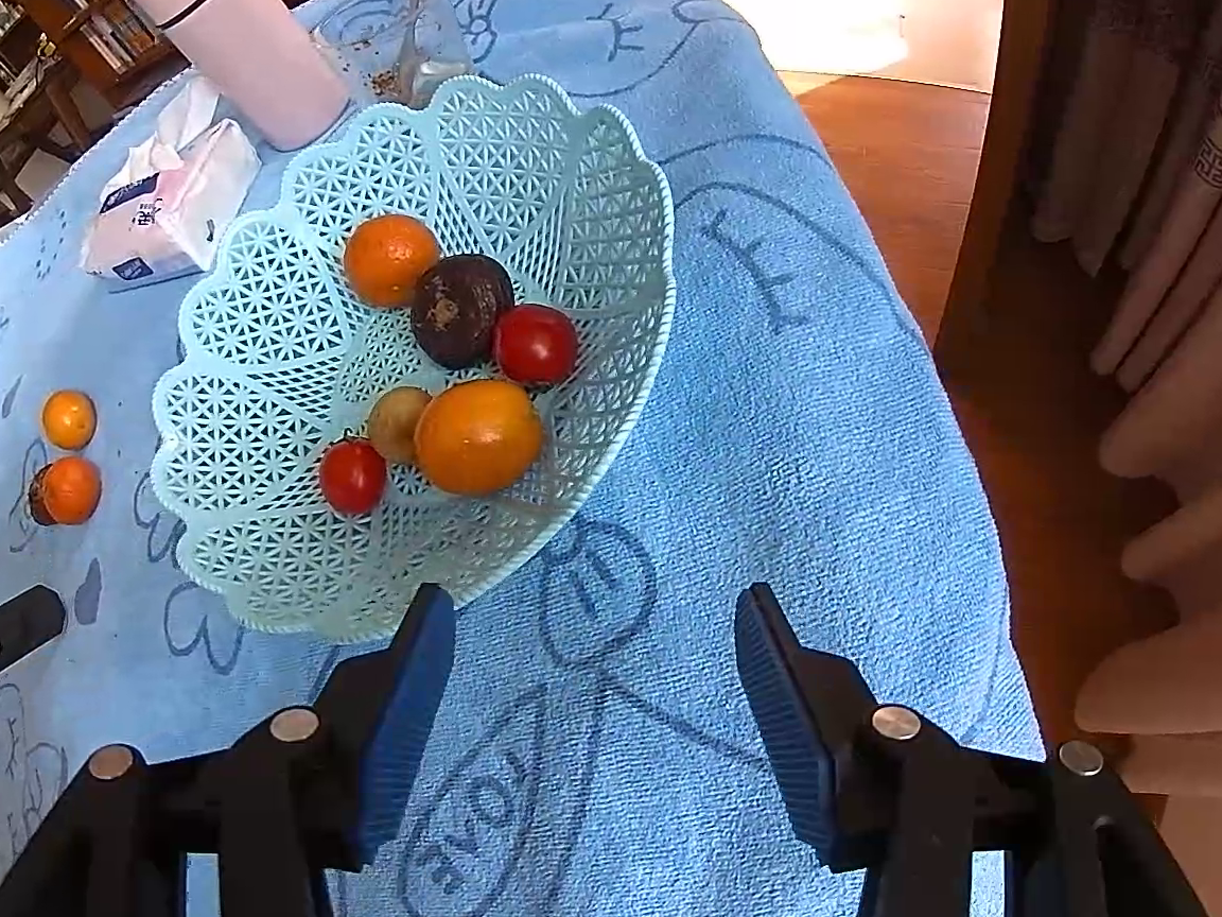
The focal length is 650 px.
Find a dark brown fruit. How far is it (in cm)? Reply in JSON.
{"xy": [464, 293], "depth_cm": 22.3}
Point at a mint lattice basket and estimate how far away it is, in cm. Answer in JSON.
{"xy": [534, 183], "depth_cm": 24.3}
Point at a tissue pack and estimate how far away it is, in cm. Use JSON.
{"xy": [157, 226], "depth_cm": 30.1}
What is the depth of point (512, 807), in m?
0.181
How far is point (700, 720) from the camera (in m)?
0.168
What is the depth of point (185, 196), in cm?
30.6
